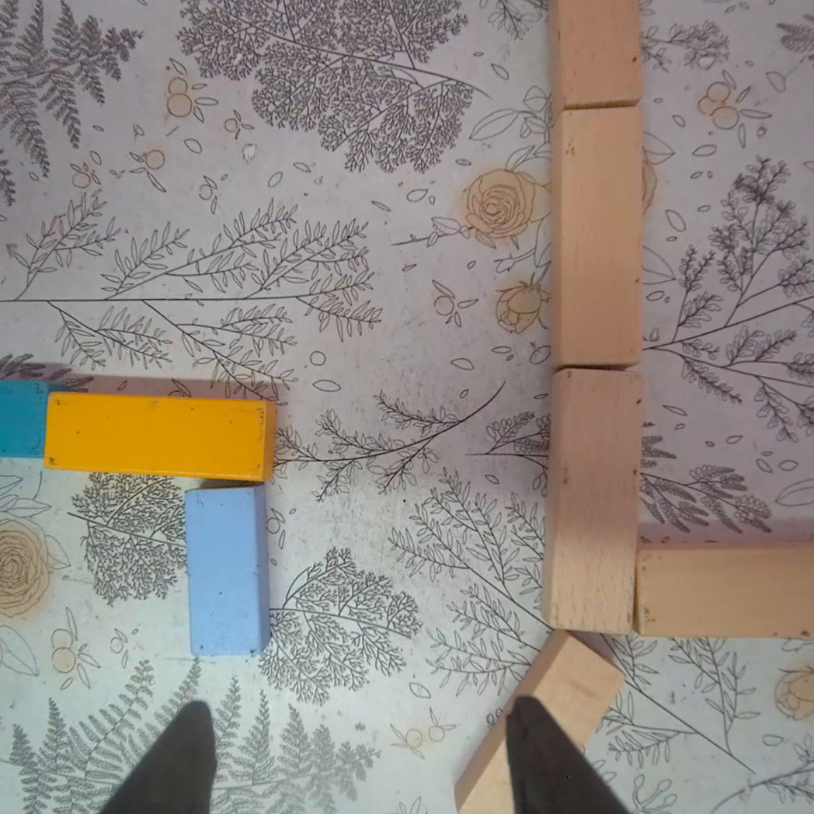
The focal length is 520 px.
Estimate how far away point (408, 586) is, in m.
0.213
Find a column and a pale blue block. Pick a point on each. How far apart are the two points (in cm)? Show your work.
Column: pixel (593, 304), depth ~ 19.4 cm
Pale blue block: pixel (226, 569), depth ~ 20.5 cm
Offset across the image ~ 16.8 cm
Depth offset = 20.5 - 19.4 = 1.1 cm
Straight-line distance = sqrt(offset across the image**2 + depth offset**2) = sqrt(16.8**2 + 1.1**2) = 16.8 cm
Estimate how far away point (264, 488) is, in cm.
21.5
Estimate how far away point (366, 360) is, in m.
0.216
